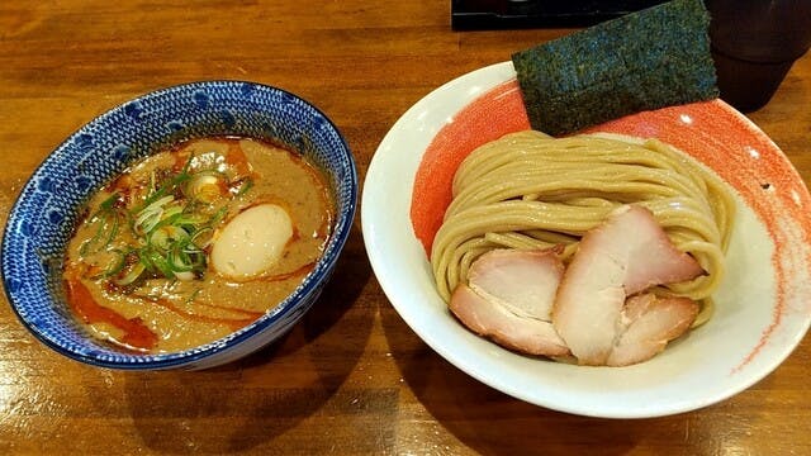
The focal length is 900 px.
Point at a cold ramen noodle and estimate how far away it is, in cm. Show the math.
Position in the image: (583, 245)
Edges: (434, 245), (725, 245)
Span in pixels = 725 - 434 = 291 px
Real span ~ 14.4 cm
Distance = focal length * real span / span in pixels = 900 * 14.4 / 291 = 44.5 cm
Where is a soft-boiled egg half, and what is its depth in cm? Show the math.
Position in the image: (251, 242)
Edges: (217, 271), (287, 212)
Span in pixels = sqrt((287 - 217)**2 + (271 - 212)**2) = 92 px
Real span ~ 4.9 cm
Distance = focal length * real span / span in pixels = 900 * 4.9 / 92 = 47.9 cm
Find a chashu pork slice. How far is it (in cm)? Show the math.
Position in the image: (613, 279)
Edges: (565, 342), (658, 223)
Span in pixels = sqrt((658 - 565)**2 + (342 - 223)**2) = 151 px
Real span ~ 7.2 cm
Distance = focal length * real span / span in pixels = 900 * 7.2 / 151 = 42.9 cm
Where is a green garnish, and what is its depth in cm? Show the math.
Position in the image: (162, 227)
Edges: (93, 276), (249, 180)
Span in pixels = sqrt((249 - 93)**2 + (276 - 180)**2) = 183 px
Real span ~ 10.1 cm
Distance = focal length * real span / span in pixels = 900 * 10.1 / 183 = 49.7 cm
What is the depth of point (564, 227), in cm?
45.6
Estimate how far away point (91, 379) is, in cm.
49.4
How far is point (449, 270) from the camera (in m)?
0.463
